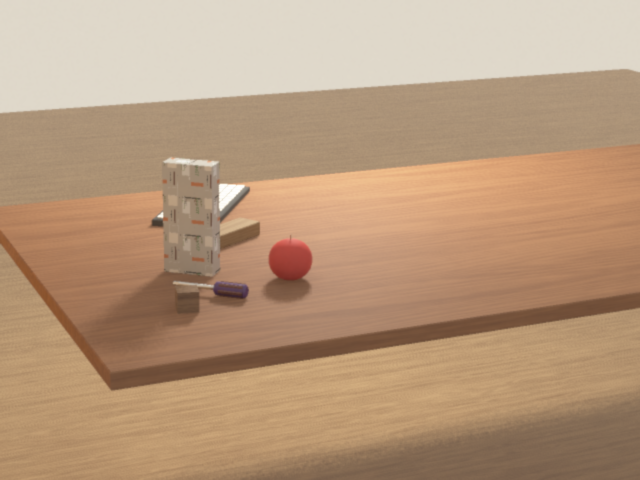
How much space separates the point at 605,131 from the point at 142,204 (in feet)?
13.757

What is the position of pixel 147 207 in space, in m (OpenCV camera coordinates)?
(-0.363, -0.068, 2.847)

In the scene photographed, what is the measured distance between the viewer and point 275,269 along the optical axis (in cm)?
237.5

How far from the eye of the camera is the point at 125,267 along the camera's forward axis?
2459 millimetres

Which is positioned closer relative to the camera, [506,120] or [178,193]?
[178,193]

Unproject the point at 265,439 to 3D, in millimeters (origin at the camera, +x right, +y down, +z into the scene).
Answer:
(-131, 479, 3248)

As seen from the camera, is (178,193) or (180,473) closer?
(178,193)

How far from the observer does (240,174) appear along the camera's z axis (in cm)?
572.2

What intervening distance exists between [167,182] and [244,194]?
0.550m

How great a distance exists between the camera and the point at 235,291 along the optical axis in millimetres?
2293

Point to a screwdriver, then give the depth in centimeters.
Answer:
(222, 288), 230.0 centimeters

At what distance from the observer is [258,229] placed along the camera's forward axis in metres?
2.660

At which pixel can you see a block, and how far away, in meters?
[238,231], 2.608 meters

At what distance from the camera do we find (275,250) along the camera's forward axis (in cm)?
237.4

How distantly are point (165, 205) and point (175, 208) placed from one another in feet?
0.064

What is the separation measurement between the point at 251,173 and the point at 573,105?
7.497ft

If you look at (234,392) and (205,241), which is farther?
(234,392)

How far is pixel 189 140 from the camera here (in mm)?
6328

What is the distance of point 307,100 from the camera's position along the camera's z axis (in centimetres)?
729.5
